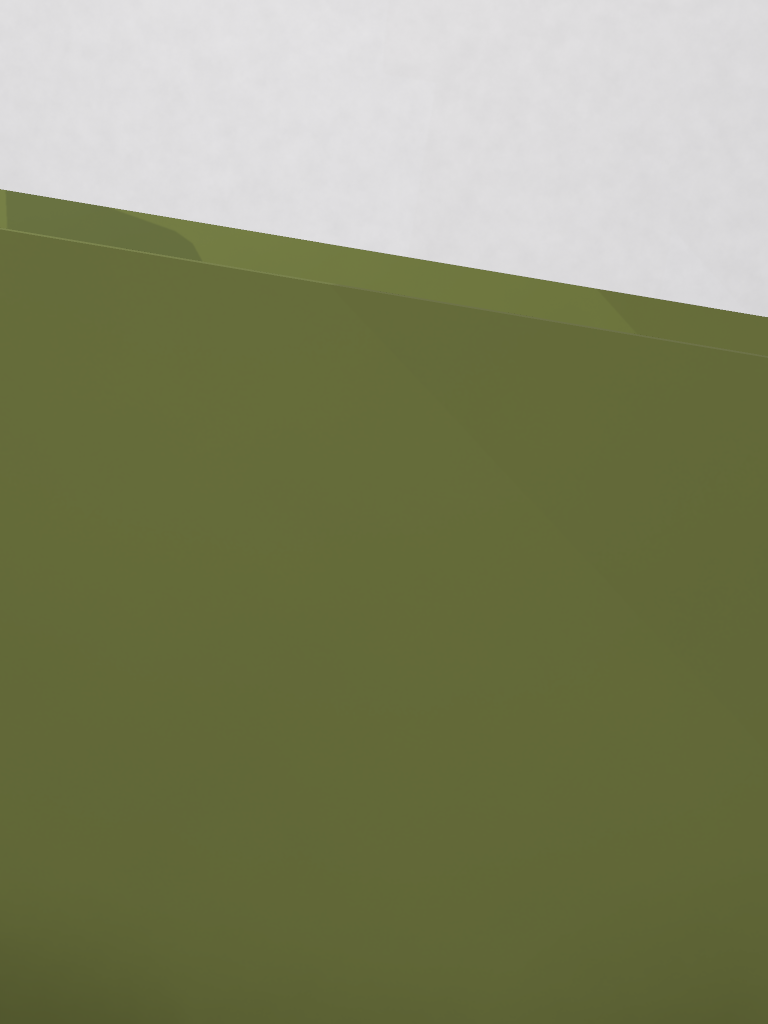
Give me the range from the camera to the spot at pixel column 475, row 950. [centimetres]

25.9 centimetres

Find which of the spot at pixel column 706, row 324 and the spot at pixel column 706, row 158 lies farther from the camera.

the spot at pixel column 706, row 158

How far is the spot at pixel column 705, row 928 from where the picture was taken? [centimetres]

25.5 centimetres

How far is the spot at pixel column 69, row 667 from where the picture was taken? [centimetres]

25.0 centimetres

